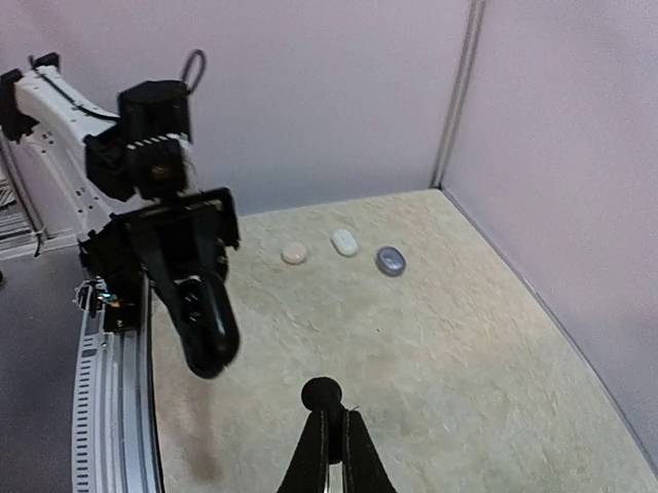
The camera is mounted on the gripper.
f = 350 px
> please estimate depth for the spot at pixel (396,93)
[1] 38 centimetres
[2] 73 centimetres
2
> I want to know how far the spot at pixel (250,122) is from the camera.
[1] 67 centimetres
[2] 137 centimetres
1
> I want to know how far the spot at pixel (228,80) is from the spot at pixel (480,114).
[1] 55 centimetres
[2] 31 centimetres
1
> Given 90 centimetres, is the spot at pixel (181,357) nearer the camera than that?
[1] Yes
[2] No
1
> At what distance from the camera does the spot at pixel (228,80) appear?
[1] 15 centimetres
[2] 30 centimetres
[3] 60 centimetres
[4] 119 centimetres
3
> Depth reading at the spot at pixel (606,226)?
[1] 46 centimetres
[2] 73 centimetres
1
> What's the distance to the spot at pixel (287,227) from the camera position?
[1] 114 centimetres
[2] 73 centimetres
2
